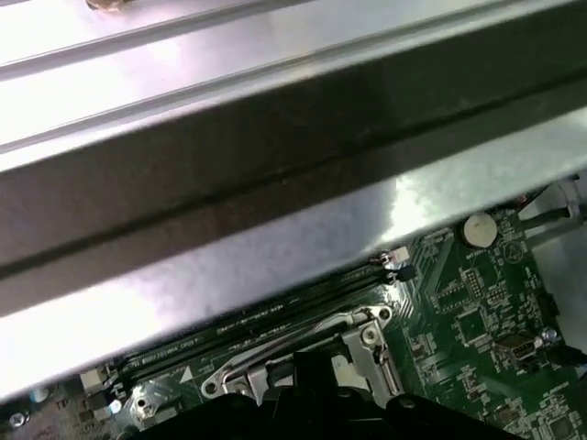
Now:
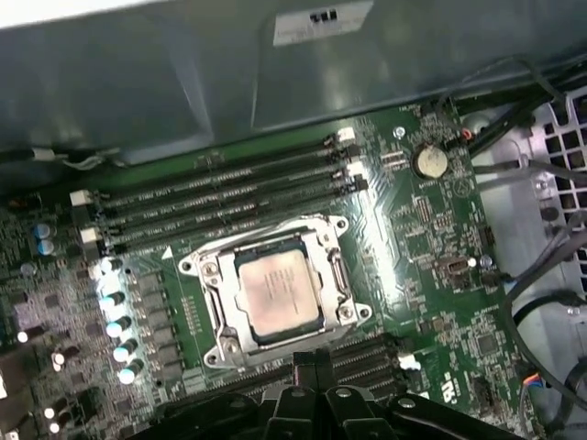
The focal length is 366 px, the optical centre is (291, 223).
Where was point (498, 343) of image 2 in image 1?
[573, 426]
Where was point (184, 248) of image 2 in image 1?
[206, 367]
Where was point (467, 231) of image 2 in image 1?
[524, 301]
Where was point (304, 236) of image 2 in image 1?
[345, 338]
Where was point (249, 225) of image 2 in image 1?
[279, 329]
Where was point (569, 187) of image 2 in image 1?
out of view
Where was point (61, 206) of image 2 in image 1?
hidden
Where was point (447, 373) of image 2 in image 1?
out of view
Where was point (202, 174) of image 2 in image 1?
hidden
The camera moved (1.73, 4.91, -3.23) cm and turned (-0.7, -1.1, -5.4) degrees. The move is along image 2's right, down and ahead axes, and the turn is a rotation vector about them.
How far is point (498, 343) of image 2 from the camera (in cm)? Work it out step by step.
Match in image 1: (573, 426)
Lens distortion: small
Without the rotation = (573, 426) rotated by (0.7, 1.1, 5.4) degrees = (562, 449)
Disparity in y = 449 − 343 = 106 px
Pixels from centre = 449 − 223 = 226 px
Depth = (focal length × move down − pixels from centre × move ahead) / disparity = (366 × 4.91 − 226 × (-3.23)) / 106 = (1797.06 − (-729.98)) / 106 = 2527.04 / 106 = 23.8 cm
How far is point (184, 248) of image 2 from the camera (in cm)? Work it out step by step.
Match in image 1: (206, 367)
Lens distortion: small
Without the rotation = (206, 367) rotated by (0.7, 1.1, 5.4) degrees = (201, 353)
Disparity in y = 353 − 248 = 105 px
Pixels from centre = 353 − 223 = 130 px
Depth = (focal length × move down − pixels from centre × move ahead) / disparity = (366 × 4.91 − 130 × (-3.23)) / 105 = (1797.06 − (-419.9)) / 105 = 2216.96 / 105 = 21.1 cm
